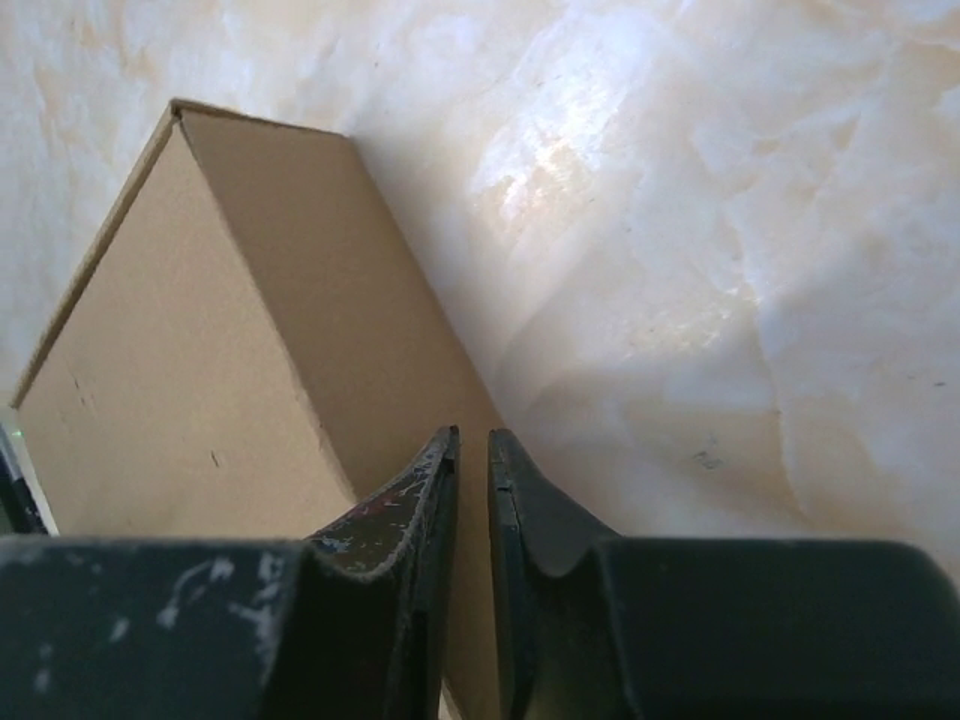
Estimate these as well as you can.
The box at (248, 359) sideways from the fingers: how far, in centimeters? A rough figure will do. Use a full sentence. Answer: With respect to the gripper tips, the lateral displacement of the box at (248, 359) is 5 cm to the left.
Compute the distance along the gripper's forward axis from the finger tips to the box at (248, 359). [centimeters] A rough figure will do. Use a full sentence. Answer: The forward offset of the box at (248, 359) from the gripper's fingertips along the gripper's axis is 1 cm.
